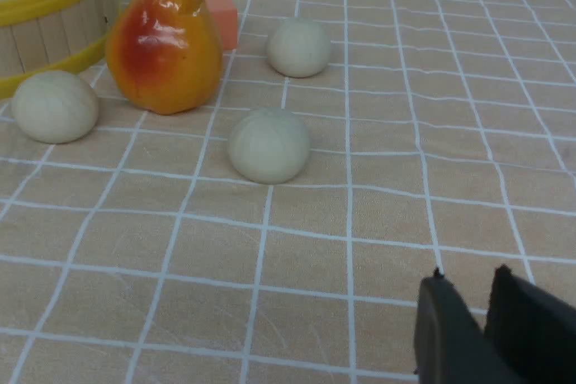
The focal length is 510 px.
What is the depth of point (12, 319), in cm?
23.9
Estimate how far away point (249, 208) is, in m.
0.301
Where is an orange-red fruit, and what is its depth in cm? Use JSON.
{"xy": [164, 49], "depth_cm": 32.7}
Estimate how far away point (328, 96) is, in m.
0.395
